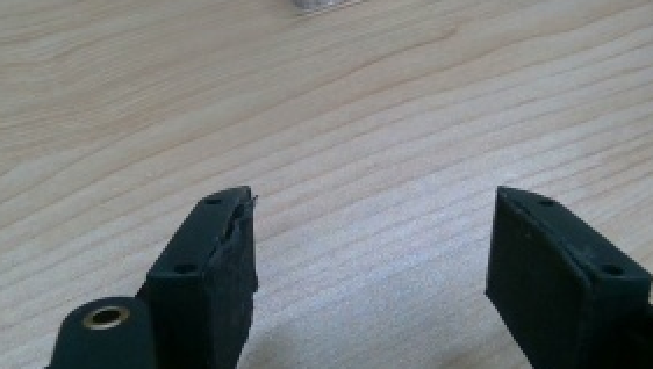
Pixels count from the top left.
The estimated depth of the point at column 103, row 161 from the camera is 149 millimeters.
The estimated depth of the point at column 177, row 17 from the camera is 195 millimeters.
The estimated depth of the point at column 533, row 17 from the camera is 197 millimeters.
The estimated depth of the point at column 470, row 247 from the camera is 132 millimeters.
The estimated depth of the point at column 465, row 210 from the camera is 139 millimeters.
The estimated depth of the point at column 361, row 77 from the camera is 173 millimeters.
